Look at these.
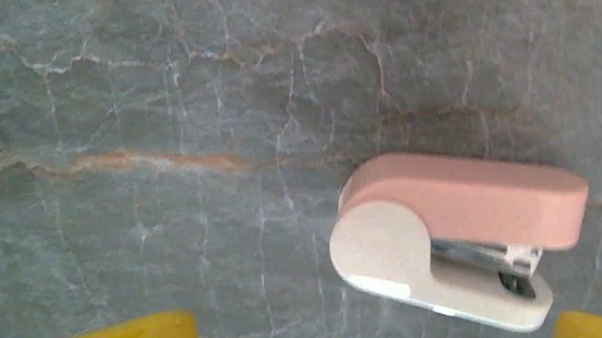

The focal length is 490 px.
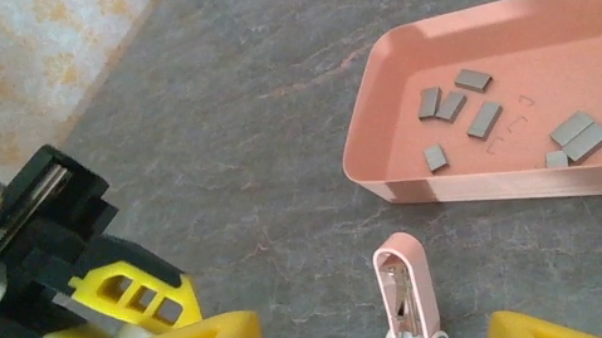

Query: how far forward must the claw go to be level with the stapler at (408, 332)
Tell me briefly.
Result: 122 mm forward.
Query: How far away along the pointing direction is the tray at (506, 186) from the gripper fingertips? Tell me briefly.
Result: I'd say 168 mm.
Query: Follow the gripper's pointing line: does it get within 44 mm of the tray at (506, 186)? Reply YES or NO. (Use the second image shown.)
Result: NO
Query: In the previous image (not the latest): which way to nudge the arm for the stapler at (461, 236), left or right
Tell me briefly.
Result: Right, judging by the image.
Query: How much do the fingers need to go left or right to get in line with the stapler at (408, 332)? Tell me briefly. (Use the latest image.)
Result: Looks like 18 mm to the right.
